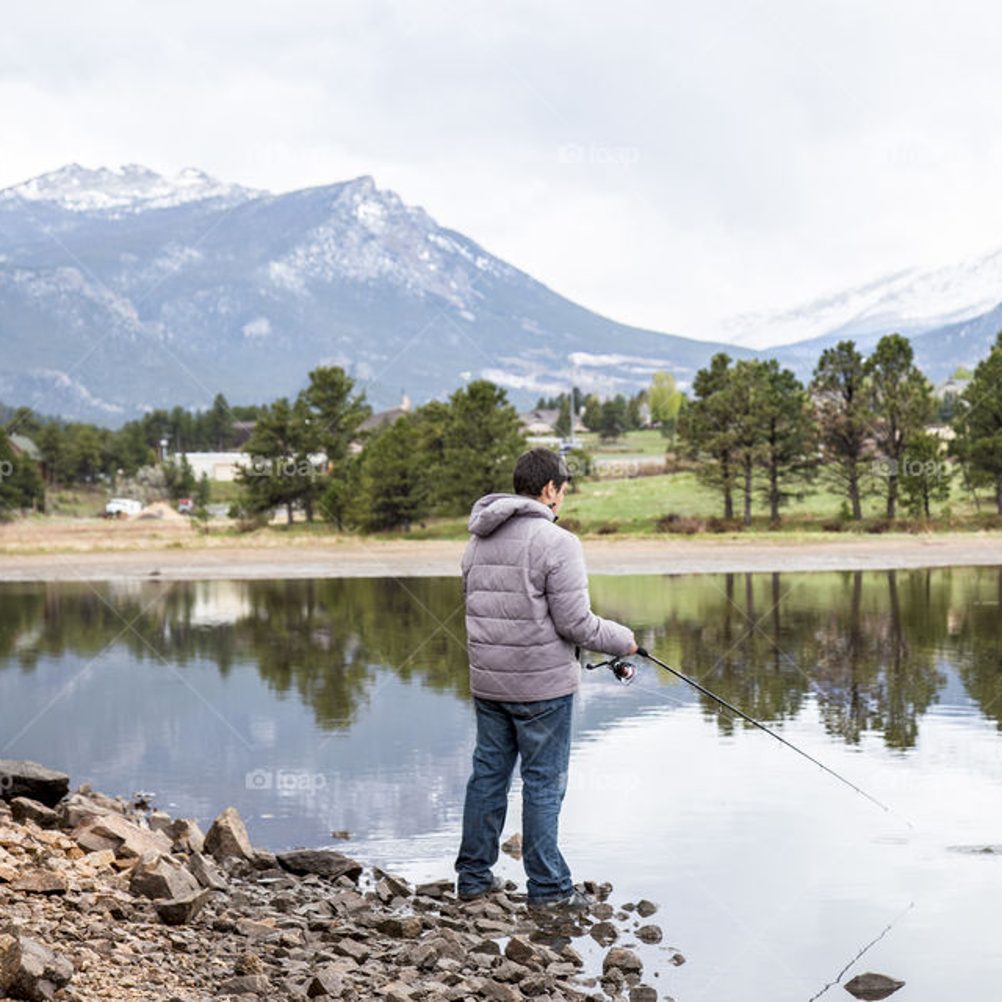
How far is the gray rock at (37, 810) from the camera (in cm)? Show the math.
Edge pixels: (8, 804), (59, 819)
Physical span ~ 30.6 cm
Span in the image = sqrt((59 - 8)**2 + (819 - 804)**2) = 53 px
Focal length ~ 1460 px
Depth = focal length * physical span / span in the image = 1460 * 30.6 / 53 = 842.9 cm
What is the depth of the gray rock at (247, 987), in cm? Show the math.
Edge pixels: (220, 987), (271, 988)
Physical span ~ 19.8 cm
Span in the image = sqrt((271 - 220)**2 + (988 - 987)**2) = 51 px
Depth = focal length * physical span / span in the image = 1460 * 19.8 / 51 = 566.8 cm
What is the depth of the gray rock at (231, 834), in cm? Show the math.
Edge pixels: (227, 808), (227, 860)
Physical span ~ 28.1 cm
Span in the image = 860 - 808 = 52 px
Depth = focal length * physical span / span in the image = 1460 * 28.1 / 52 = 789.0 cm
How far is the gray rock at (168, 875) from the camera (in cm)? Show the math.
Edge pixels: (129, 888), (199, 886)
Physical span ~ 32.5 cm
Span in the image = sqrt((199 - 129)**2 + (888 - 886)**2) = 70 px
Depth = focal length * physical span / span in the image = 1460 * 32.5 / 70 = 677.9 cm
